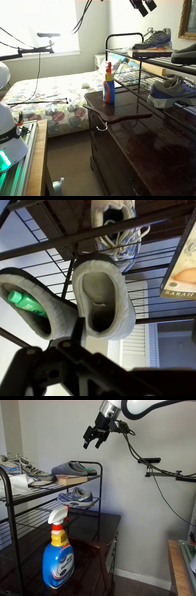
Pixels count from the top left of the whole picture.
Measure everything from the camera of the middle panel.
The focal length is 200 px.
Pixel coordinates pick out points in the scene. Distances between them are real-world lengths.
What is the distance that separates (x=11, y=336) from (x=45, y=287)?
0.13 meters

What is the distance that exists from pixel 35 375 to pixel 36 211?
2.122 ft

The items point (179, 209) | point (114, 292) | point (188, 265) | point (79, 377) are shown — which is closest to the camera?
point (79, 377)

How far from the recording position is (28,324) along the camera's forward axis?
1.406ft

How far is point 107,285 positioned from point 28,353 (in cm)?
25.8

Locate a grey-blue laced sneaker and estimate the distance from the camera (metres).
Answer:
[125,249], 0.378 metres

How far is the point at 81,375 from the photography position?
0.311ft

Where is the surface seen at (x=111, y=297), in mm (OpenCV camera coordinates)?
(25, -1, 375)

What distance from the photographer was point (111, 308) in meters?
0.40

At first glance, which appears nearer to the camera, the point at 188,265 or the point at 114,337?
the point at 188,265

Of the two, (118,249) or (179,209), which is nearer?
(179,209)

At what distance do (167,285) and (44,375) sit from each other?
0.924 ft

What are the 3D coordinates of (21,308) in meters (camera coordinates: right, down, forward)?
(-0.156, 0.022, 0.412)

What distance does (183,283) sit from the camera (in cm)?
33.2

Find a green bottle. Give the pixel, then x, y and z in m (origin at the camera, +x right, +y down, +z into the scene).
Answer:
[28,304], at (-0.133, 0.012, 0.387)

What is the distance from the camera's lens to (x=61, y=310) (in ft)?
1.38

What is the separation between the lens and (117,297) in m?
0.35

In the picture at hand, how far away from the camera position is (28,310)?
1.330 feet

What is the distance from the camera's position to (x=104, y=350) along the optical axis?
1.40m
